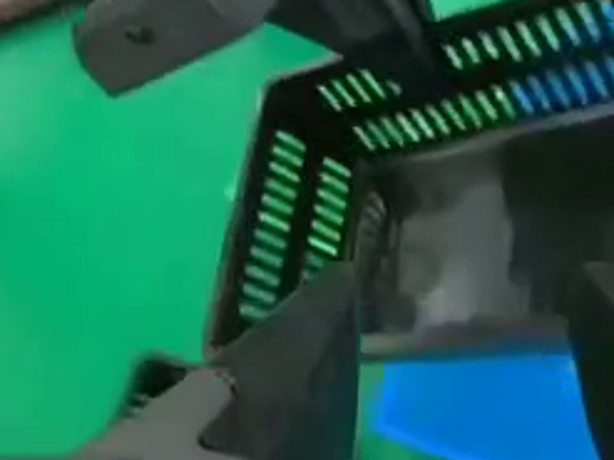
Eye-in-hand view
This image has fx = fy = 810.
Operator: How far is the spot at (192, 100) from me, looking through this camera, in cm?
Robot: The depth is 57.9 cm.
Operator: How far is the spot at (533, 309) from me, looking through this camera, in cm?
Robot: The depth is 26.9 cm.
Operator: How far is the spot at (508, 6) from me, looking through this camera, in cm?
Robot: The depth is 24.5 cm.
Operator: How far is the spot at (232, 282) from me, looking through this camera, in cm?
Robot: The depth is 27.7 cm.
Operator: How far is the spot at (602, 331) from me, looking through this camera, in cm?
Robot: The depth is 9.2 cm.
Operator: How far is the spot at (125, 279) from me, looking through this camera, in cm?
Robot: The depth is 52.9 cm.
